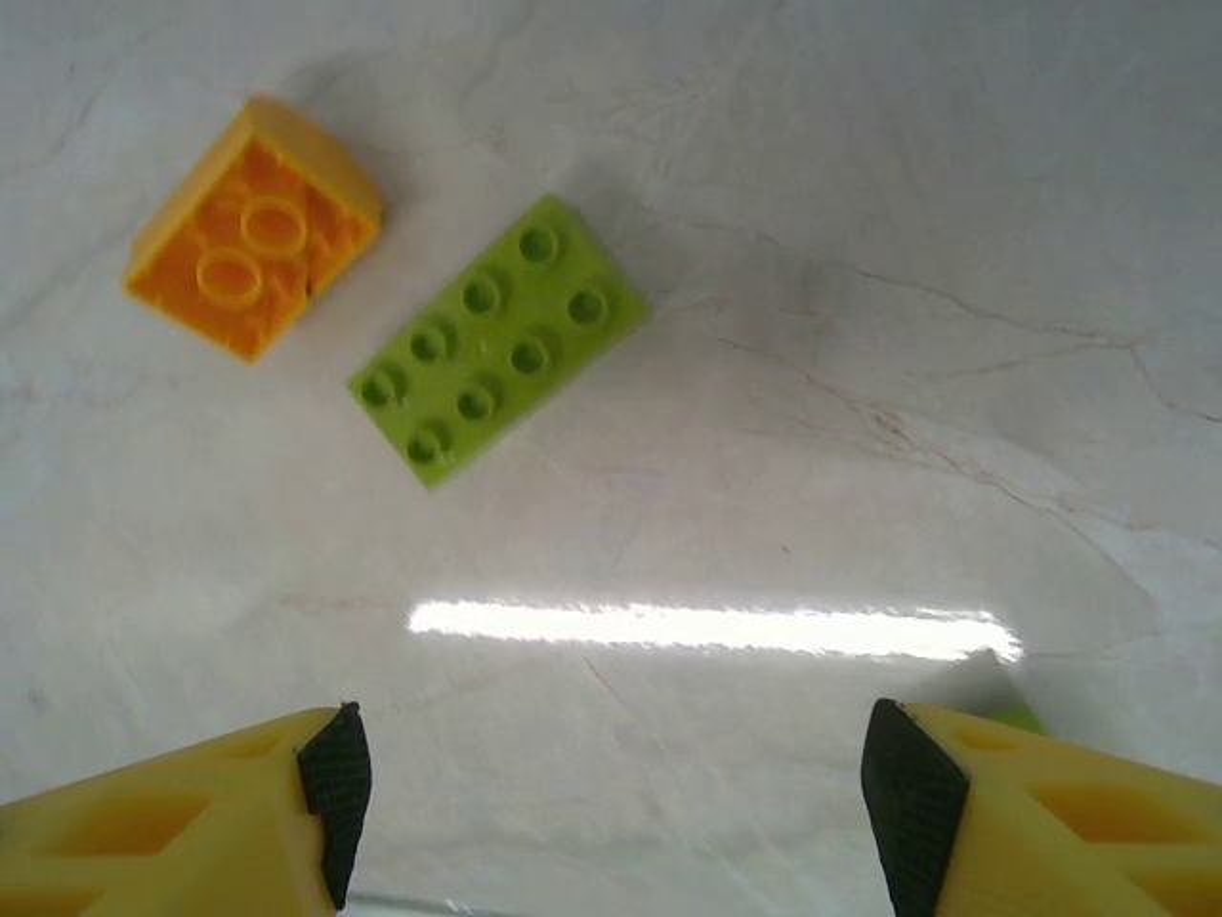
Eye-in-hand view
> Suppose the lime green studded plastic brick at [541, 304] gets packed so it sits right over the orange lego at [277, 209]. In the photo, does the lime green studded plastic brick at [541, 304] move right or left?
(A) right (B) left
B
> If you stood beside the camera facing the same way as the lens, which side is the orange lego at [277, 209] on, right or left?
(A) left (B) right
A
